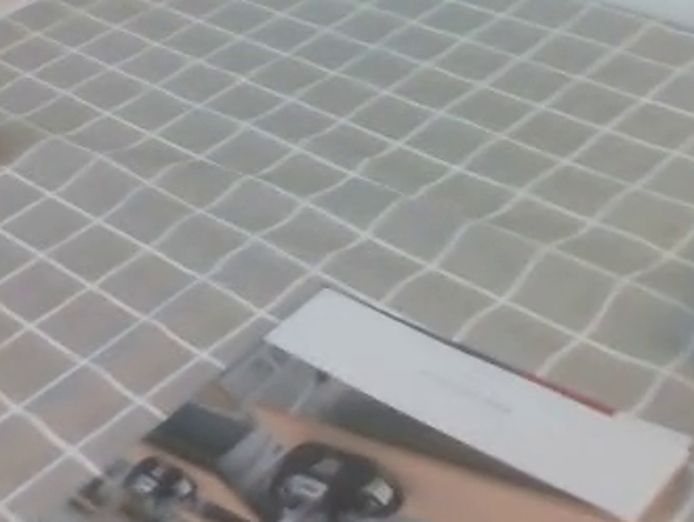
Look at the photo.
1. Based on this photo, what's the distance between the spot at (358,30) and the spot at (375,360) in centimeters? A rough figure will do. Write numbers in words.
Thirty-three centimetres
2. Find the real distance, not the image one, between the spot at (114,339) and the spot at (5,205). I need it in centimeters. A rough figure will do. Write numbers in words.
Sixteen centimetres
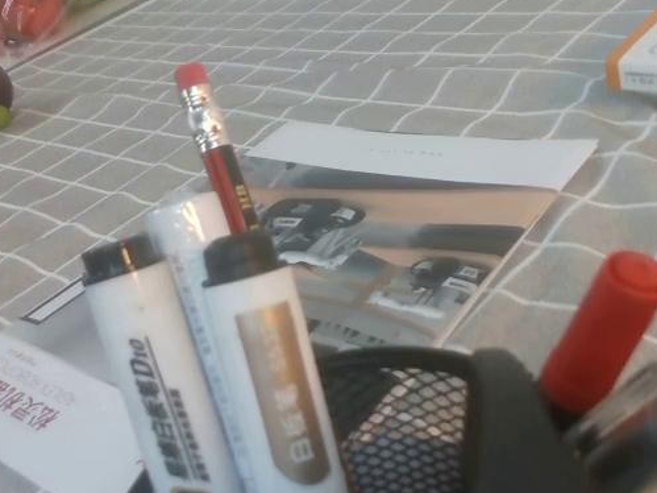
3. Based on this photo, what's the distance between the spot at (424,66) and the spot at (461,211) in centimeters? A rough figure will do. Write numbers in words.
Twenty-one centimetres
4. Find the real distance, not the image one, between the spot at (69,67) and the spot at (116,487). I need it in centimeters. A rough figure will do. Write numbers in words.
Sixty centimetres
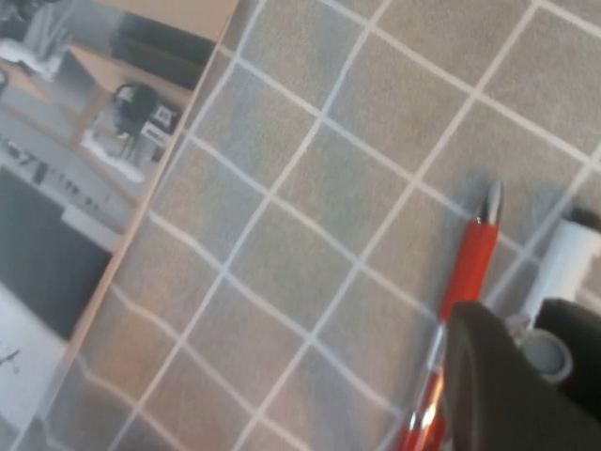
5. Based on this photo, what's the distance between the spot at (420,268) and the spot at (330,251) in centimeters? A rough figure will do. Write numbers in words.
Four centimetres
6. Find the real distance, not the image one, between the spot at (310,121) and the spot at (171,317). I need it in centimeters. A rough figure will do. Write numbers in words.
Eleven centimetres
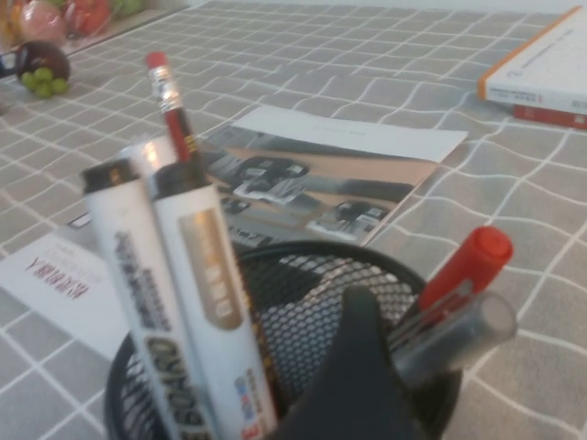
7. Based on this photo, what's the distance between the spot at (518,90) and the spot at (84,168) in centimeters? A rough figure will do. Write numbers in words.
Thirty-six centimetres
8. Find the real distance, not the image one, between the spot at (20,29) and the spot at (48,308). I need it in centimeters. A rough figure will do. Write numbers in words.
Eighty-three centimetres
